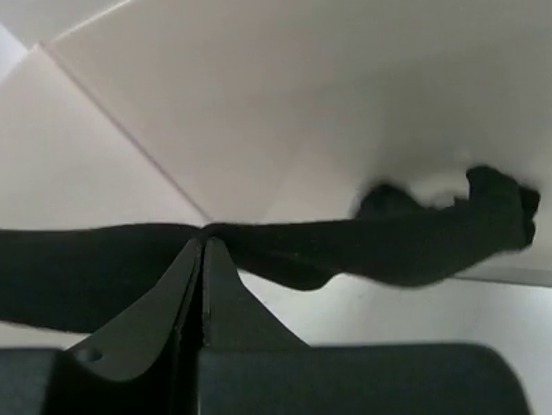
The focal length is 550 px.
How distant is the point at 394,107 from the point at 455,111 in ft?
0.216

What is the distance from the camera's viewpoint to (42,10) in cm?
76.1

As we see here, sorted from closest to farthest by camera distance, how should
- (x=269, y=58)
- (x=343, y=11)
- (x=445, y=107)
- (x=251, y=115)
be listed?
(x=343, y=11) < (x=445, y=107) < (x=269, y=58) < (x=251, y=115)

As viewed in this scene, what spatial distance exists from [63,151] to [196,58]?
335 mm

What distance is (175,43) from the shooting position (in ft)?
2.245

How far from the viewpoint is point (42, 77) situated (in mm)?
854

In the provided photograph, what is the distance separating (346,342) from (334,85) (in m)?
0.407

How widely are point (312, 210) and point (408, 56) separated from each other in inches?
15.25

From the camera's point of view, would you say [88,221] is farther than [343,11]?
Yes

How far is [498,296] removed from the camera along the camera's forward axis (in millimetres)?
760

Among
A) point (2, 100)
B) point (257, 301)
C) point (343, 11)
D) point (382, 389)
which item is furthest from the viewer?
point (2, 100)

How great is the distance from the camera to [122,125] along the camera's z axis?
94.0cm

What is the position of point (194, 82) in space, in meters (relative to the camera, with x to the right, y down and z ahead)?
(-0.112, -0.172, 0.736)

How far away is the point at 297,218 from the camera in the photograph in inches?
36.93

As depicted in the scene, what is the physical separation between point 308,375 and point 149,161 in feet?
3.333

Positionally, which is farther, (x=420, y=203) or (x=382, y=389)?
(x=420, y=203)

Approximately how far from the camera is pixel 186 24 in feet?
2.113

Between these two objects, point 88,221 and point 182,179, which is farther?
point 182,179

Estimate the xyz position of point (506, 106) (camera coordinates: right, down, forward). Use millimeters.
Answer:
(223, -99, 545)

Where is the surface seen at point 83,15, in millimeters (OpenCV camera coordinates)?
(-270, -269, 732)

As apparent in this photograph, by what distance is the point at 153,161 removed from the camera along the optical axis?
1.005 m

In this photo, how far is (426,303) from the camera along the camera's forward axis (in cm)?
81.3

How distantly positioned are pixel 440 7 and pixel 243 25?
0.220 m
